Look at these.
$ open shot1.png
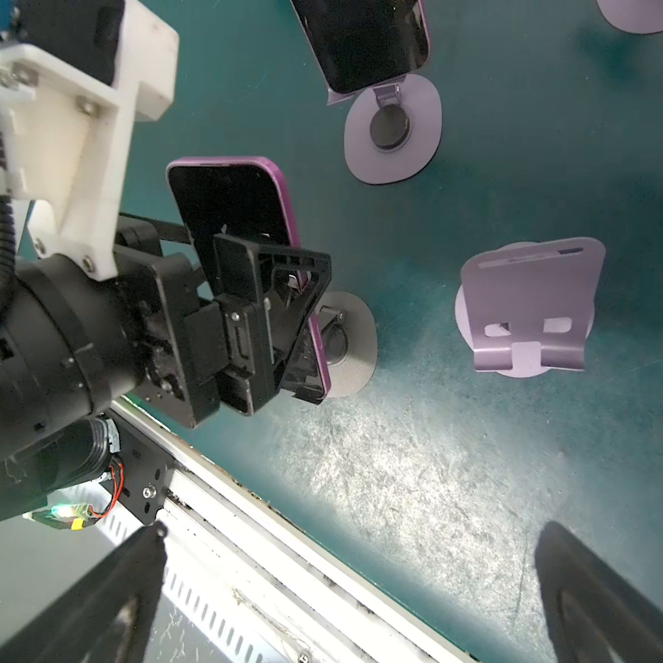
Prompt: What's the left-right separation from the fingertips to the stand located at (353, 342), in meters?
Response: right: 0.005 metres

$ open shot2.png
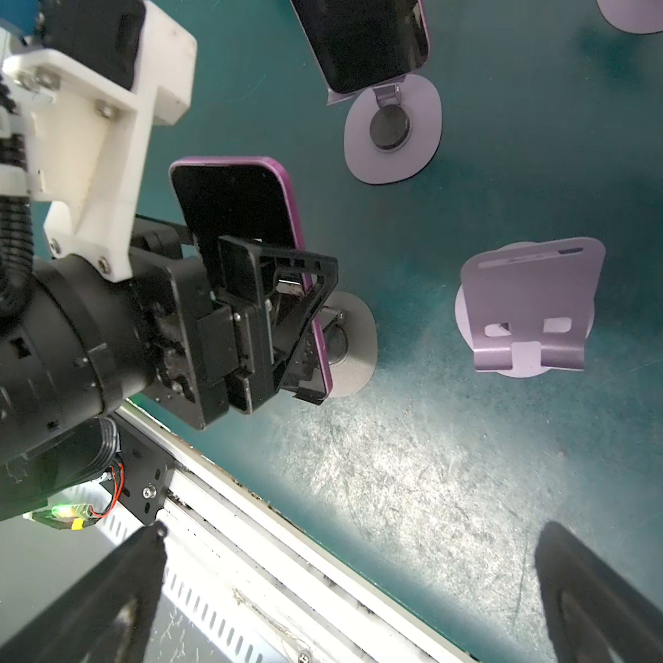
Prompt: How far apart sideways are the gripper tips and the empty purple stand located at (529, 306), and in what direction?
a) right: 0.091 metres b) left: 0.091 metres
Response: a) right: 0.091 metres

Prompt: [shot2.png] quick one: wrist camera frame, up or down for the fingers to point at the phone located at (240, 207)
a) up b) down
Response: a) up

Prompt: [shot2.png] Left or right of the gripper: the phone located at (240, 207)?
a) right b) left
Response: b) left

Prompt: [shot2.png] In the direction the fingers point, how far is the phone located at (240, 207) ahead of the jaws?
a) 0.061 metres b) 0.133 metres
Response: b) 0.133 metres

